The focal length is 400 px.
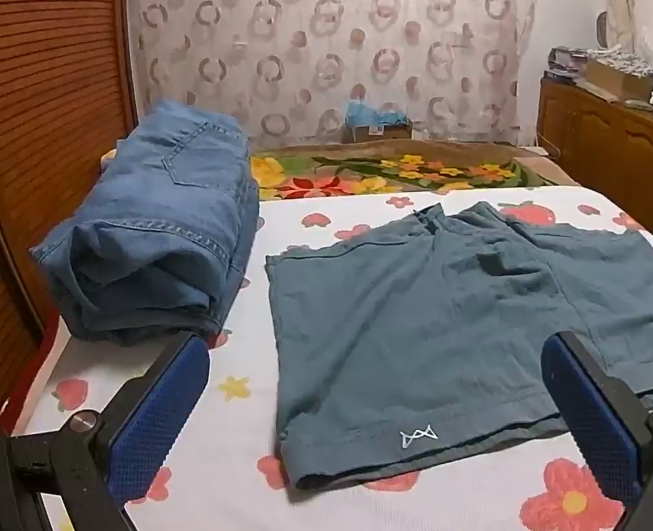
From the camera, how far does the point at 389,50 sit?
1.77 m

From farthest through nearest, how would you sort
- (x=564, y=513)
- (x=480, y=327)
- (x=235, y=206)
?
(x=235, y=206) > (x=480, y=327) > (x=564, y=513)

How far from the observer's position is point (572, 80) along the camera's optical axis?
5.283 feet

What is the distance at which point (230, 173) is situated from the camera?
38.8cm

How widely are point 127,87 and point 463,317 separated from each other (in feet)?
3.92

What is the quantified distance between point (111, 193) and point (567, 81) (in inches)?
84.45

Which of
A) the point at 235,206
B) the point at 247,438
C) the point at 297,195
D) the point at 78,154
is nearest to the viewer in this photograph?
the point at 247,438

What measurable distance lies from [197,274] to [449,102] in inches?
77.82

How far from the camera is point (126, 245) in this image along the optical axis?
0.26 meters

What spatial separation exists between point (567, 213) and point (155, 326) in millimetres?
488

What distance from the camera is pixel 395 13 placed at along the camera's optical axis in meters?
1.66

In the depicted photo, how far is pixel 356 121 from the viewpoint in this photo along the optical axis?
6.344 ft

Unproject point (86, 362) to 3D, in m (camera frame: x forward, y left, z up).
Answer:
(0.289, 0.204, -0.085)

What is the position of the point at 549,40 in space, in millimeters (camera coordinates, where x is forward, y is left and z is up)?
(1668, -1183, 1204)

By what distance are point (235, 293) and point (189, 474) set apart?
17.3 cm

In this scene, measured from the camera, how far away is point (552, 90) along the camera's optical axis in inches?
68.79

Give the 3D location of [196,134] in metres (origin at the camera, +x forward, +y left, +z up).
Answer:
(0.423, 0.151, 0.145)

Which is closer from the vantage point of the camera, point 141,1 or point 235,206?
point 235,206

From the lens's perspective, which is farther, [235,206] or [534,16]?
[534,16]

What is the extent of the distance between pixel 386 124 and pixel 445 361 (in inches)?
71.07

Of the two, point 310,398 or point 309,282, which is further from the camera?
point 309,282

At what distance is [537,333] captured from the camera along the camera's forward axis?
28.6 centimetres

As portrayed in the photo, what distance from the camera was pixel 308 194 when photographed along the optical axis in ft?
3.92
